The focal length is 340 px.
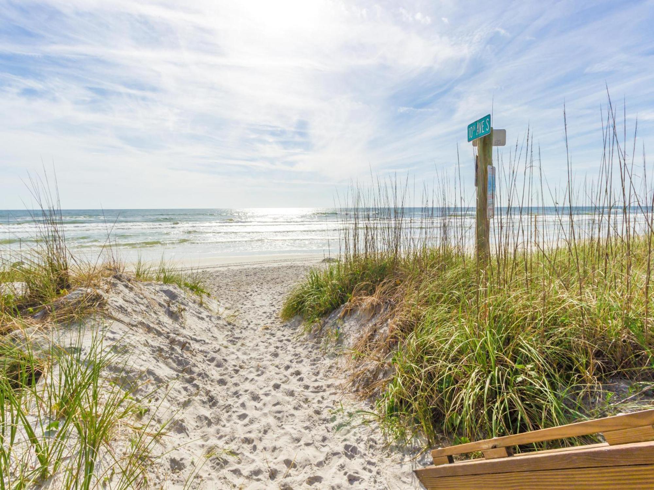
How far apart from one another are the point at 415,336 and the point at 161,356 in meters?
2.54

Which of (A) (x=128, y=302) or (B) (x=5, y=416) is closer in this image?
(B) (x=5, y=416)

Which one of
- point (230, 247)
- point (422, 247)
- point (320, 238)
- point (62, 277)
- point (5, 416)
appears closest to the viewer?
point (5, 416)

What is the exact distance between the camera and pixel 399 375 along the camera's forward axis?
8.59ft

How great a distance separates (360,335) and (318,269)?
2409 mm

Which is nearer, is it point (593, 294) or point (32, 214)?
point (593, 294)

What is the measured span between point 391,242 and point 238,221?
95.7ft

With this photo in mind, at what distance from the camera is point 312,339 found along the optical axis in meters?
4.50

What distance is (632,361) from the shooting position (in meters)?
2.01

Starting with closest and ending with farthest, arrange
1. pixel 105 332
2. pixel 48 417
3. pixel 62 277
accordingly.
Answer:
pixel 48 417, pixel 105 332, pixel 62 277

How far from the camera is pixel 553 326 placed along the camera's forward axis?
7.55 ft

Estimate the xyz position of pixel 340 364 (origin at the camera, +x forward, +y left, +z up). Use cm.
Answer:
(371, -15, -131)

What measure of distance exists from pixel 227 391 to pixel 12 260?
7.34 meters

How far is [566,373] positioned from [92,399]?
2.81 m

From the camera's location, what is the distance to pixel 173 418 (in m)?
2.63

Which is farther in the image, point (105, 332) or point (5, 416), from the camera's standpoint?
point (105, 332)

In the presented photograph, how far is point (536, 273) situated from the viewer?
3229 mm

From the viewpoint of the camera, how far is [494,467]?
1.26m

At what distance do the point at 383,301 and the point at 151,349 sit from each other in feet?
8.39

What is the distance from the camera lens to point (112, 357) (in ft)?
7.95

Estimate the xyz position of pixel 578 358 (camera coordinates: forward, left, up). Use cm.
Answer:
(210, -157, -71)

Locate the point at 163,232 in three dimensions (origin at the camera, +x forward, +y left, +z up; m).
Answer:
(22.16, 10.73, 0.85)

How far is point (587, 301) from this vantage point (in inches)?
94.6
